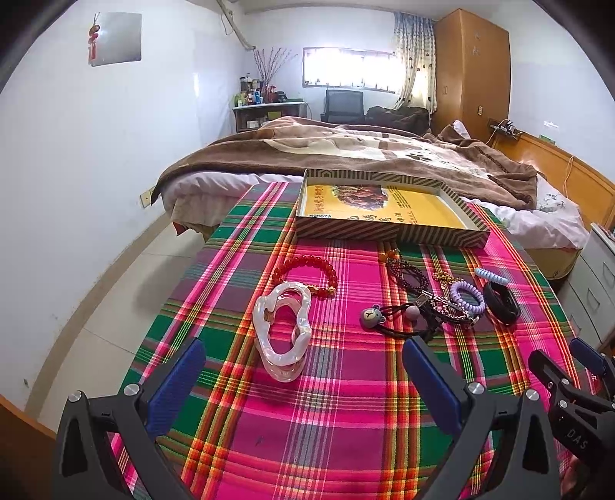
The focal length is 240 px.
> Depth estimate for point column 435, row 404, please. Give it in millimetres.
70 millimetres
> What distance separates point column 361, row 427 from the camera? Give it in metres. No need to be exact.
0.15 metres
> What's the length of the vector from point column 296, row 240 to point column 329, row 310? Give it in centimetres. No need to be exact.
13 centimetres
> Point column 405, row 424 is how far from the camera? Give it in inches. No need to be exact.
6 inches
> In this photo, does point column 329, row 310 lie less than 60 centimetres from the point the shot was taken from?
Yes
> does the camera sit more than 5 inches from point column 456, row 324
Yes
